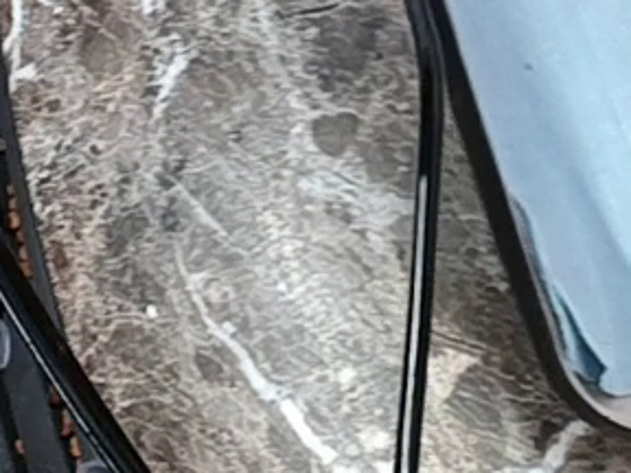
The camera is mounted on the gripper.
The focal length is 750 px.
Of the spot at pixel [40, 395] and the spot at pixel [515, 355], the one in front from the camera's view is the spot at pixel [515, 355].
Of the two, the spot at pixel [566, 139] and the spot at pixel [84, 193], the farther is the spot at pixel [84, 193].
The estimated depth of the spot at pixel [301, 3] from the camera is 10.3 inches.
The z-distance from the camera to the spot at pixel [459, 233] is 8.4 inches.
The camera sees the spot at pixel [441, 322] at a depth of 8.2 inches.
